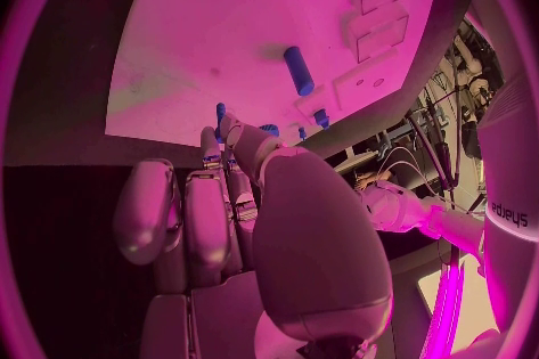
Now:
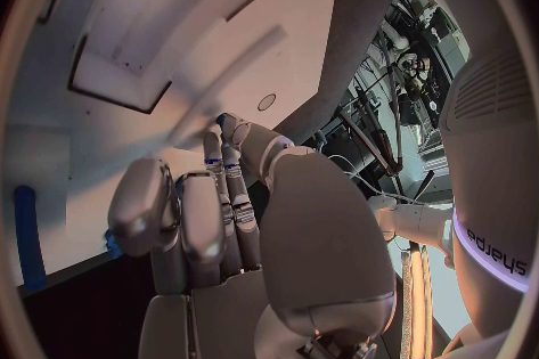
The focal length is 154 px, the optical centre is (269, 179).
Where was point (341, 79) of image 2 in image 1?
[416, 83]
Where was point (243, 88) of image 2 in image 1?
[373, 70]
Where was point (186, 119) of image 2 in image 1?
[347, 74]
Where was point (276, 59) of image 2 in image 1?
[389, 61]
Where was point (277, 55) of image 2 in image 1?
[391, 59]
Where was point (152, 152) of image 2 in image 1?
[324, 83]
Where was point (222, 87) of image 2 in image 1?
[367, 65]
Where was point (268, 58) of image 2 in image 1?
[387, 59]
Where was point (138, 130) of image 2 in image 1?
[331, 67]
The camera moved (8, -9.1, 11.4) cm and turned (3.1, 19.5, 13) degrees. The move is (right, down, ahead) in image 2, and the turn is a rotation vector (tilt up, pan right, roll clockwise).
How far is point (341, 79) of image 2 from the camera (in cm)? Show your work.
Match in image 1: (416, 83)
Lens distortion: too large to triangulate
Depth ≈ 26.6 cm
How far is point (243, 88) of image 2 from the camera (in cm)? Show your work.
Match in image 1: (373, 70)
Lens distortion: too large to triangulate
Depth ≈ 11.9 cm
